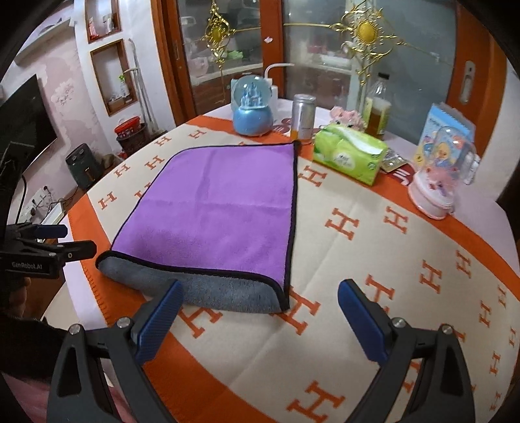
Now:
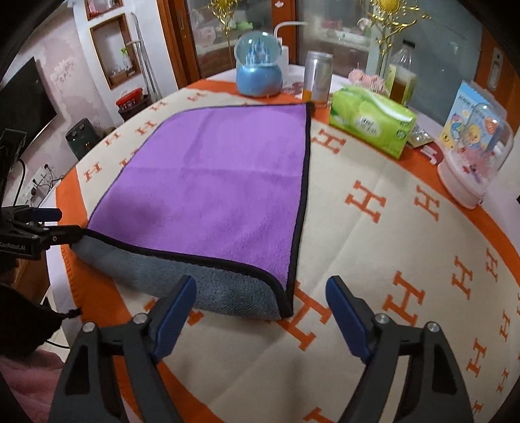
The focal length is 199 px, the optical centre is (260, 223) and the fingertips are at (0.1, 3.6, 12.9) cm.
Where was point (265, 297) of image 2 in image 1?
[269, 296]
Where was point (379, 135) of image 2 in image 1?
[353, 168]
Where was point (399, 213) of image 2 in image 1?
[371, 231]
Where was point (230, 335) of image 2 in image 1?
[243, 328]
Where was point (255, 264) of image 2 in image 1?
[261, 273]
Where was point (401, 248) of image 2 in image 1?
[372, 257]
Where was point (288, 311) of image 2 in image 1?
[286, 306]
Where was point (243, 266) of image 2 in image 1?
[253, 275]
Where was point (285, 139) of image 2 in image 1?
[277, 176]
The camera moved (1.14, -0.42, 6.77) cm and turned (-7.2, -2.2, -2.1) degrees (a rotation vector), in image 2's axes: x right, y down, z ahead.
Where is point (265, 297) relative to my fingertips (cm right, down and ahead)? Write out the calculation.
Same point in image 1: (269, 296)
Lens distortion: small
Corrected for the turn = (269, 296) rotated by (7.2, 2.2, 2.1) degrees = (274, 269)
Parallax in y = 269 - 297 = -28 px
Pixels from centre = 269 - 223 = 46 px
Depth = (focal length * move down - pixels from centre * move ahead) / parallax = (199 * (-0.42) - 46 * 6.77) / (-28) = (-83.58 - 311.42) / (-28) = -395 / (-28) = 14.1 cm
Right of the camera ≈ 0.4 cm
Down from the camera ≈ 5.5 cm
Offset = (right, down, depth) - fingertips = (0.4, 5.5, 14.1) - (0.1, 3.6, 12.9) = (0.3, 1.9, 1.2) cm
Between the fingers? no
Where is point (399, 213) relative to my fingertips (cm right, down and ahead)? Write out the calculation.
Same point in image 1: (371, 231)
Lens distortion: too large to triangulate
Depth ≈ 19.8 cm
Right of the camera ≈ 16.9 cm
Down from the camera ≈ -1.2 cm
Offset = (right, down, depth) - fingertips = (16.9, -1.2, 19.8) - (0.1, 3.6, 12.9) = (16.8, -4.8, 6.9) cm
Between the fingers? no
